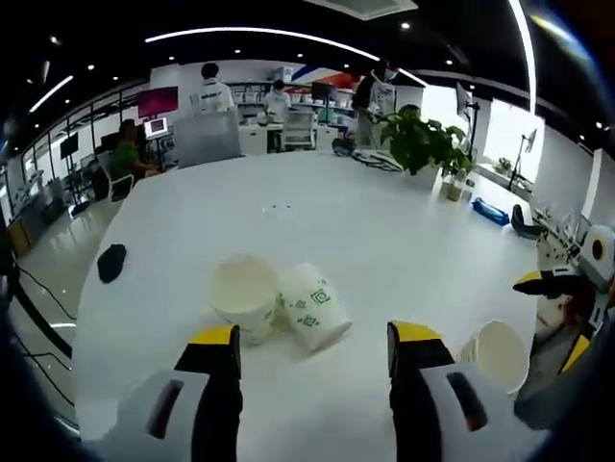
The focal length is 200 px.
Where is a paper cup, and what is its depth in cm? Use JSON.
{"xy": [314, 312], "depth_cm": 18.5}
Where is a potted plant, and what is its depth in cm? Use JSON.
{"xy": [421, 144], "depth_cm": 59.8}
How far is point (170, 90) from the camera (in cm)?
167.2
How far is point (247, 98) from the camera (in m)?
4.06
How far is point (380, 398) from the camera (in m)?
0.15
